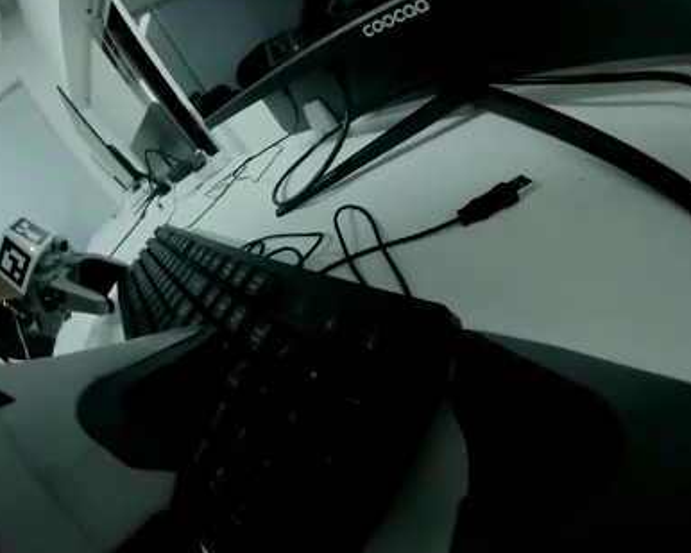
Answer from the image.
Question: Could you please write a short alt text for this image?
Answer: A dimly lit wrist-camera view of a gripper at a dark keyboard on a white desk, with a monitor and cables behind it.

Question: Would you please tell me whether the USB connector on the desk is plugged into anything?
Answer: No, the USB connector is unplugged and lying loose on the desk.

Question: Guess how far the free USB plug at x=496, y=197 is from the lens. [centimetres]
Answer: Approximately 13.7 centimetres

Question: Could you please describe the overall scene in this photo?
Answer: A dark keyboard is held between the jaws of a gripper over a white desk, with its cable lying loosely behind it. A monitor on a stand is at the top, and another robotic gripper with a black-and-white square marker is at the left. More screens and cables are visible in the background, and the lighting is dim with a greenish tint.

